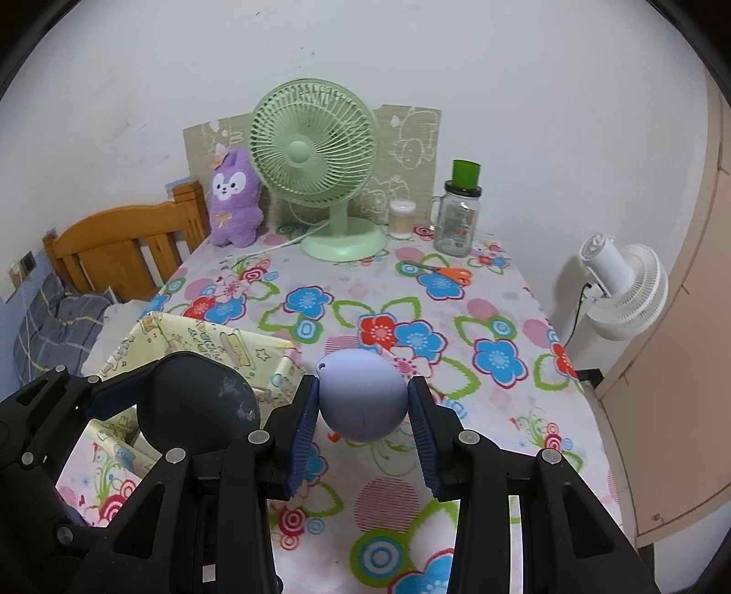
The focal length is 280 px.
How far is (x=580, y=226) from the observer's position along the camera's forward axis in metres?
0.59

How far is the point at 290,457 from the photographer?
73 mm

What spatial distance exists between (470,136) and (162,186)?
0.77 meters

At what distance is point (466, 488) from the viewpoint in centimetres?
6.5

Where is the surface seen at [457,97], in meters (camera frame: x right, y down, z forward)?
(0.197, -0.450, 0.435)

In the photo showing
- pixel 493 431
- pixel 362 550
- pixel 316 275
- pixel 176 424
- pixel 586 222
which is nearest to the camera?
pixel 176 424

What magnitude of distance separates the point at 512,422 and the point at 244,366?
0.29m

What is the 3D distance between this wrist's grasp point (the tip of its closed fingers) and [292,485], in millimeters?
66

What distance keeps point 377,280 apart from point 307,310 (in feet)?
0.42

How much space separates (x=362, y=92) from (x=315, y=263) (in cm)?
37.6

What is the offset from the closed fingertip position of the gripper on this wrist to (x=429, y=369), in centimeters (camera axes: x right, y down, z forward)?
(7.8, 3.2, 19.7)

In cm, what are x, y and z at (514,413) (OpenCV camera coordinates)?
(17.4, 11.6, 27.5)

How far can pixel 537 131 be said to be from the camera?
0.45m

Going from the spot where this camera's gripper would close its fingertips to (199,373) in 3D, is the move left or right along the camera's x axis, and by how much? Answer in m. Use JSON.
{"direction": "left", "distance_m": 0.081}

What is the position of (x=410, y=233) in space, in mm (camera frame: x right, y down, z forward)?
(101, -171, 581)

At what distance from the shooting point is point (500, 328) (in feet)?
1.25

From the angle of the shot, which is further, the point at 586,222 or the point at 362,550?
the point at 586,222

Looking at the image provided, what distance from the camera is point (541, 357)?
0.34 metres

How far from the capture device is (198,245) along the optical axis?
2.076 ft

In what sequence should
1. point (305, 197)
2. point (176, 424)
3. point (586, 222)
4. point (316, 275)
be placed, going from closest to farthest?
1. point (176, 424)
2. point (305, 197)
3. point (316, 275)
4. point (586, 222)

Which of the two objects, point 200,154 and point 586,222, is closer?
point 200,154

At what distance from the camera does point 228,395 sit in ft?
0.38

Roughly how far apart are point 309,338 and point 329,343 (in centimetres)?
2.9

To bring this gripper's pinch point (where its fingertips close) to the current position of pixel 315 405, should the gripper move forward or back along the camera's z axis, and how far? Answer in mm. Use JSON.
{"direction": "back", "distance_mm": 21}

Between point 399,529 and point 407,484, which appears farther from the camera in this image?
point 407,484

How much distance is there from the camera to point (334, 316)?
0.40 meters

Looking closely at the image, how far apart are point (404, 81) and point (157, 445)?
65.1 cm
